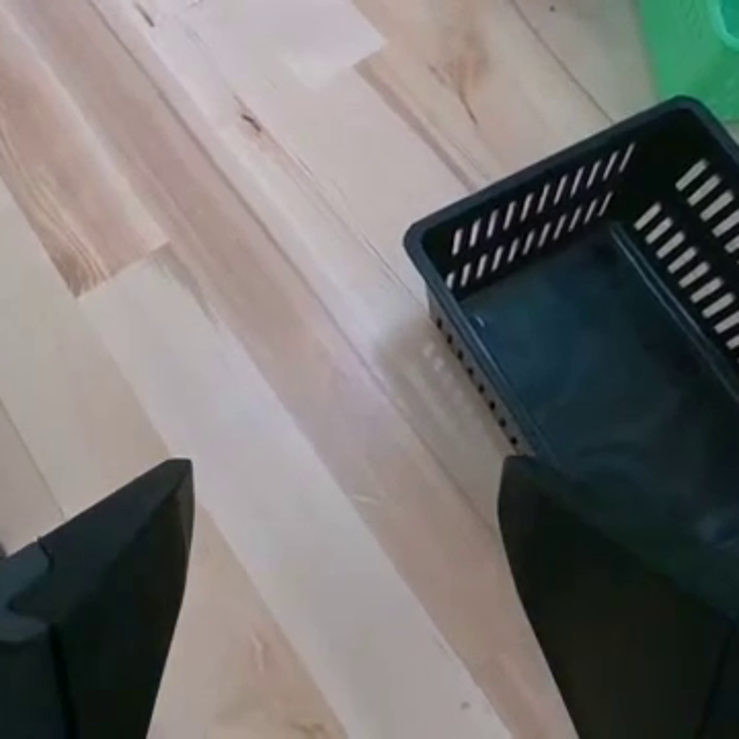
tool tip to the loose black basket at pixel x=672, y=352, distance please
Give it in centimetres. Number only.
19.0
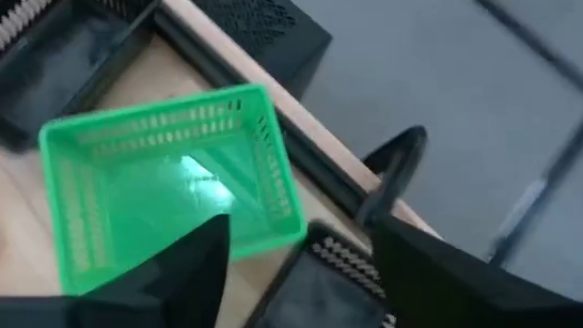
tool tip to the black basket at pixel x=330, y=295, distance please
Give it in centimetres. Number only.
18.6
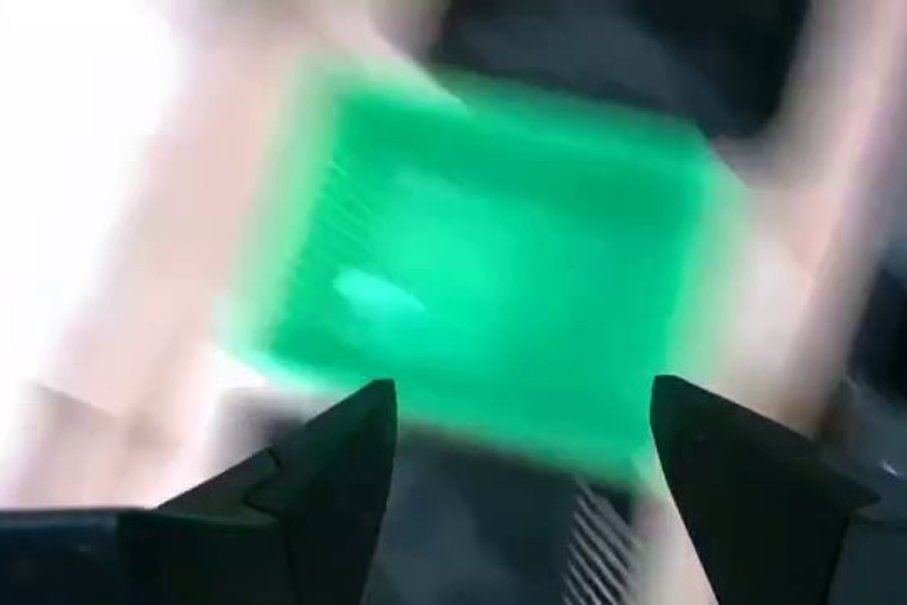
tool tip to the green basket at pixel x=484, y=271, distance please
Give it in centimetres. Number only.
15.3
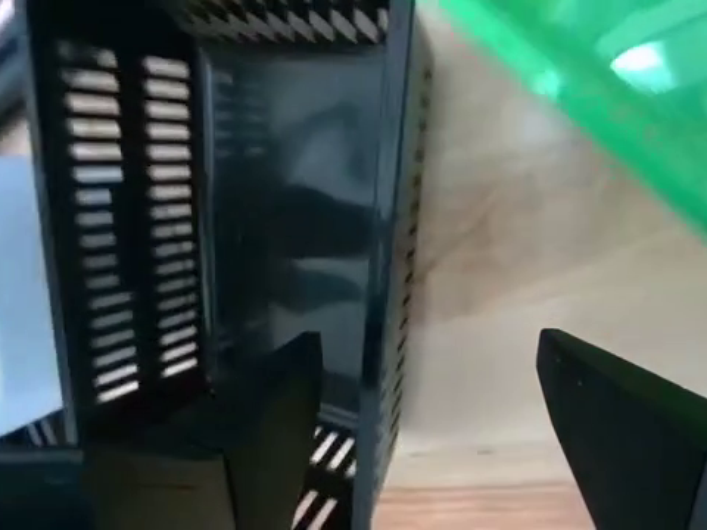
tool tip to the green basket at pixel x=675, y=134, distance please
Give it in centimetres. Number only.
7.6
